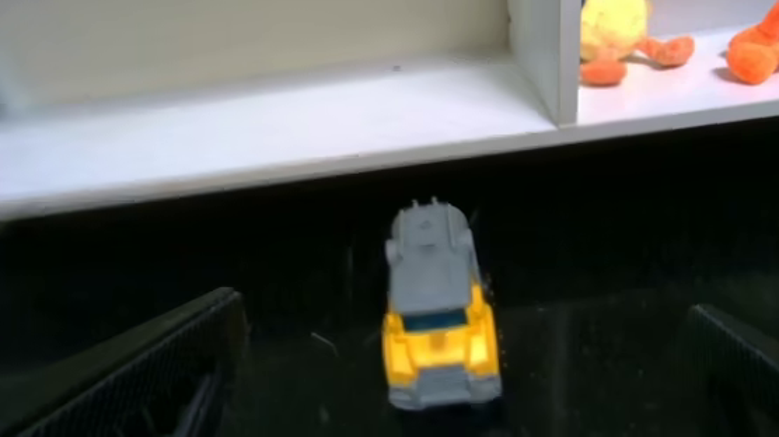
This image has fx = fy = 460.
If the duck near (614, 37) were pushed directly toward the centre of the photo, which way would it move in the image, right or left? left
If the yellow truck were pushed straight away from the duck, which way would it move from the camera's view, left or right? left
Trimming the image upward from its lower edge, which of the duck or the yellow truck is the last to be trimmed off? the duck
